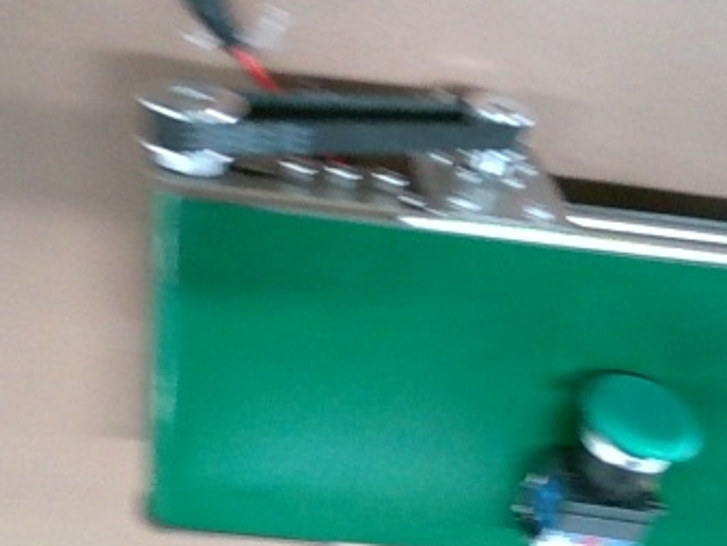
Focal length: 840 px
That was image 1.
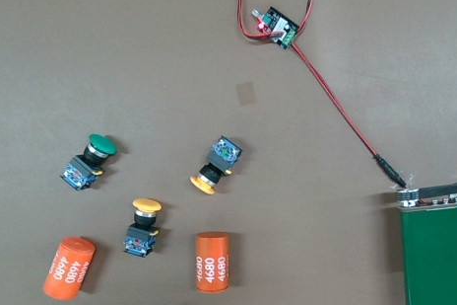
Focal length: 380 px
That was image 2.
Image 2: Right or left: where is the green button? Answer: Left.
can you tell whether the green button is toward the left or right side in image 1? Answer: Right.
